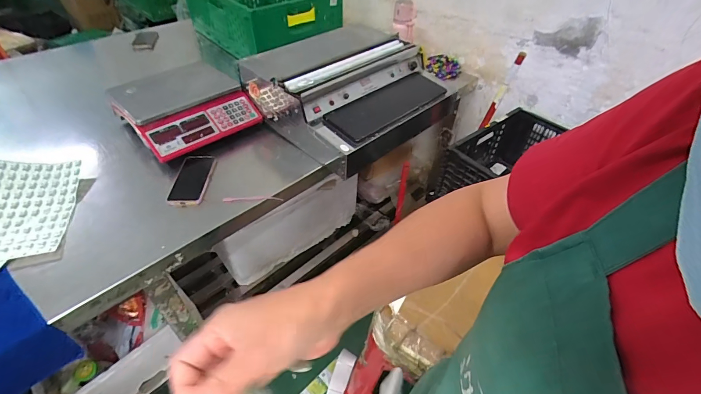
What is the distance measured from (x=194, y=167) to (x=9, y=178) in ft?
1.27

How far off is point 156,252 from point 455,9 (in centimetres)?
105.0

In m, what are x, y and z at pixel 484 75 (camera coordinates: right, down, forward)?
(0.454, -0.411, 1.176)

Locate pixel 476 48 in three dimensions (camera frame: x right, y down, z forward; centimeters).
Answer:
(41.2, -48.7, 113.8)

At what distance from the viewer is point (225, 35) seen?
124.5cm

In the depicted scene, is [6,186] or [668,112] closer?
[668,112]

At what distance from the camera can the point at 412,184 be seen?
5.448 ft

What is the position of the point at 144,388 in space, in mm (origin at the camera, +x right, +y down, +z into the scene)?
(-630, 583, 1063)

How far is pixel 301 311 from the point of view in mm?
255

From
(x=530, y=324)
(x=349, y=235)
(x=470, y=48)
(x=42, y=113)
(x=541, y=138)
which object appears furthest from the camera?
(x=42, y=113)

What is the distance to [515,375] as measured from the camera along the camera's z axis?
0.23 metres

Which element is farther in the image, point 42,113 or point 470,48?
point 42,113

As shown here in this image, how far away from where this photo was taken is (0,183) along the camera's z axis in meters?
0.78

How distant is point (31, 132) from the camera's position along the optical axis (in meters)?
1.71

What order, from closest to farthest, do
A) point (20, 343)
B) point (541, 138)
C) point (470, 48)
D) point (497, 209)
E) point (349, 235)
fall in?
point (497, 209) → point (20, 343) → point (541, 138) → point (470, 48) → point (349, 235)

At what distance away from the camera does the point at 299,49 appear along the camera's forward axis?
950 millimetres

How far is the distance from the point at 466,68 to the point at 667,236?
1.12m

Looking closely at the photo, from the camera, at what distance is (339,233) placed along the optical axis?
1460 millimetres

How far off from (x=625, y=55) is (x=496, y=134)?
0.37 metres

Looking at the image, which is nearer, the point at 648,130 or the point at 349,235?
the point at 648,130

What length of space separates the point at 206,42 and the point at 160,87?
51.6 centimetres

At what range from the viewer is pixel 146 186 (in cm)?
85.9

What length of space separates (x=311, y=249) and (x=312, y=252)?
15 millimetres
